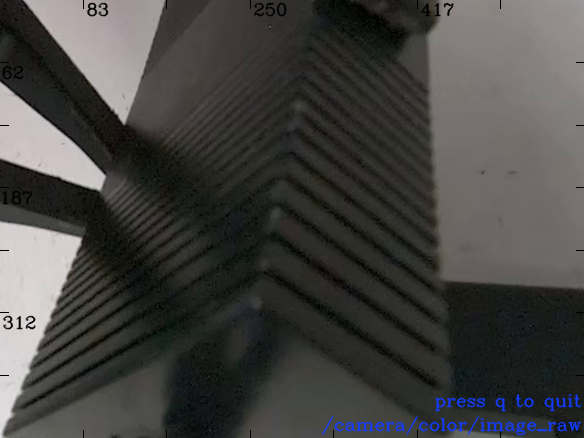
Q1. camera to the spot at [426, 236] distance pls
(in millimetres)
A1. 81 mm.

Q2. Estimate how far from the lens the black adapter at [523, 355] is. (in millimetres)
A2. 171 mm.

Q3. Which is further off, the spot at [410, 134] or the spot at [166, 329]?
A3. The spot at [410, 134].

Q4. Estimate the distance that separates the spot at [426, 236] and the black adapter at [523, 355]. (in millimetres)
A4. 104 mm.

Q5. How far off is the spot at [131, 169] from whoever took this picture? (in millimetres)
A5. 116 mm.

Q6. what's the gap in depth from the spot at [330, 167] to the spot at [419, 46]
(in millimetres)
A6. 32 mm.

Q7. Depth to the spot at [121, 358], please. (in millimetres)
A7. 72 mm.

